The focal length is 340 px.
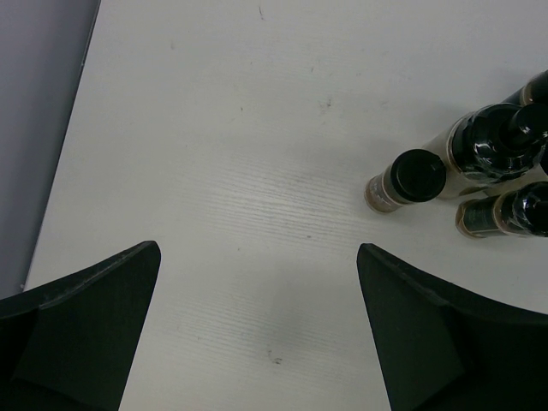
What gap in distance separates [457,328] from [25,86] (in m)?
0.466

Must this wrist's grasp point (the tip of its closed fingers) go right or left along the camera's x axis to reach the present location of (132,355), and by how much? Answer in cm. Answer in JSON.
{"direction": "left", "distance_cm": 4.5}

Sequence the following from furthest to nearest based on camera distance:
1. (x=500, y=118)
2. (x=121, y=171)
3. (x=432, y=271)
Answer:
(x=121, y=171), (x=432, y=271), (x=500, y=118)

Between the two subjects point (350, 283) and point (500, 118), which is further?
point (350, 283)

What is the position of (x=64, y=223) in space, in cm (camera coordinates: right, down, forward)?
(-22.9, 1.4, 37.0)

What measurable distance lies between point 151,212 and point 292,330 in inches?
7.65

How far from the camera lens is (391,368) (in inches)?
4.32

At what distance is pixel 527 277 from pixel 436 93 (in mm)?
210

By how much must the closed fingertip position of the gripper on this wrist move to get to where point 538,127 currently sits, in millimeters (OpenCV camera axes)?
(175, -70, 60)

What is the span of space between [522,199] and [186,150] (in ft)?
1.018

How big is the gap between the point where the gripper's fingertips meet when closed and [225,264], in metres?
0.211

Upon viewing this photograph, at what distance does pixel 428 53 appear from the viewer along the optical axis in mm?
362

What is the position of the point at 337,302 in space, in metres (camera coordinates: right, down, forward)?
(0.069, 0.093, 0.341)

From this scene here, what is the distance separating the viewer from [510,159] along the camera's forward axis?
0.236 metres

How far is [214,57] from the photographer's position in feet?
1.240

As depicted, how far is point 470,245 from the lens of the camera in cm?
33.8

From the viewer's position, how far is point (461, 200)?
343mm

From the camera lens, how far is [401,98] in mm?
358

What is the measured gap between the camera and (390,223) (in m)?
0.346

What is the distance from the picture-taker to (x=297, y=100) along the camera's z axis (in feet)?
1.201

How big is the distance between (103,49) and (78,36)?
0.212ft

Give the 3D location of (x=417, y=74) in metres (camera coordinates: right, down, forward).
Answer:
(0.160, -0.149, 0.360)

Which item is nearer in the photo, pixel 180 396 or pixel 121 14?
pixel 180 396

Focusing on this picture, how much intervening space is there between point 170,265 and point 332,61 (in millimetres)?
285

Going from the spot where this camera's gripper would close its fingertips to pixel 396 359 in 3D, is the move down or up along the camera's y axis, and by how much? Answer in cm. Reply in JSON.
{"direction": "down", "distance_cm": 3.0}

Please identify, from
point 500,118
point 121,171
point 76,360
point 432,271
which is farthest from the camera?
point 121,171

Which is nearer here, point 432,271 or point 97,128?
point 432,271
